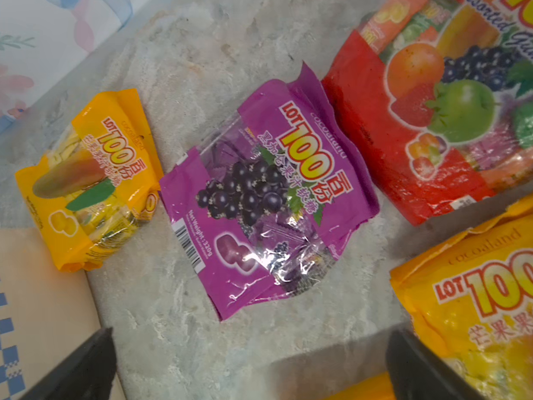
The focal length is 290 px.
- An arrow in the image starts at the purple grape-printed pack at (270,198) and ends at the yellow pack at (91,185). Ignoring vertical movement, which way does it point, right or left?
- left
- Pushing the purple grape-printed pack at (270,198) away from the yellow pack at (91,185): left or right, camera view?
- right
